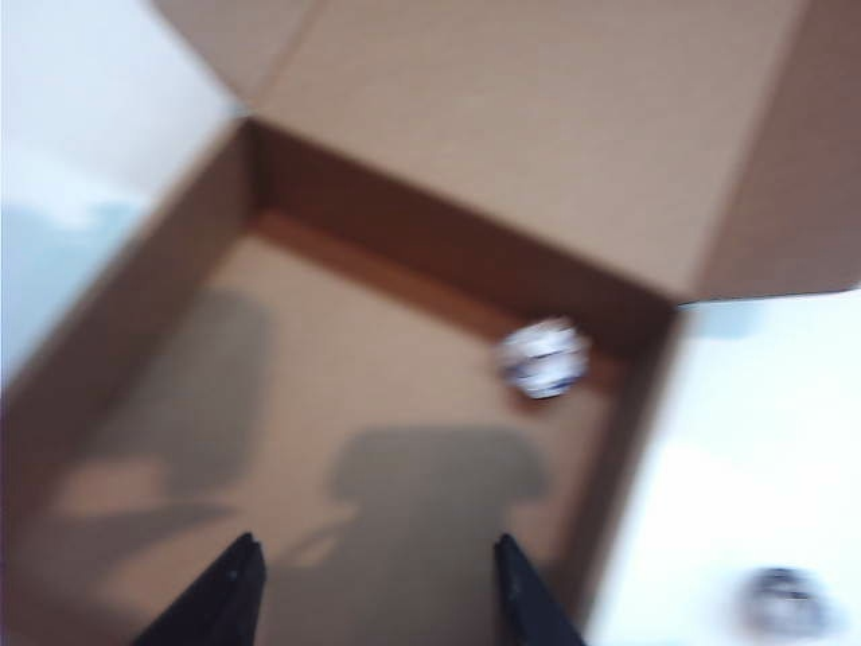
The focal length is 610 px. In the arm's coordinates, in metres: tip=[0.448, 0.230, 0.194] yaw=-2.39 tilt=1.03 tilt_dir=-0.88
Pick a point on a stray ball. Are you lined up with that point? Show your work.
Stray ball: pixel (782, 594)
Spot straight below the gripper: (376, 604)
Error right in the image ≈ 0.158 m
Error up in the image ≈ 0.007 m
Image right, in the arm's axes = (cos(yaw), sin(yaw)) = (cos(-2.39), sin(-2.39)) = (-0.731, -0.683)
Image up, in the arm's axes = (-sin(yaw), cos(yaw)) = (0.683, -0.731)
Move = error right × image right + error up × image up = 0.158 × (-0.731, -0.683) + 0.007 × (0.683, -0.731) = (-0.111, -0.113) m
Target = tip + move = (0.448, 0.230) + (-0.111, -0.113) = (0.337, 0.117) m
Distance to move = √((-0.111)² + (-0.113)²) = 0.158 m
Lined up (within 0.02 m)? 0.158 ≥ 0.02, so no
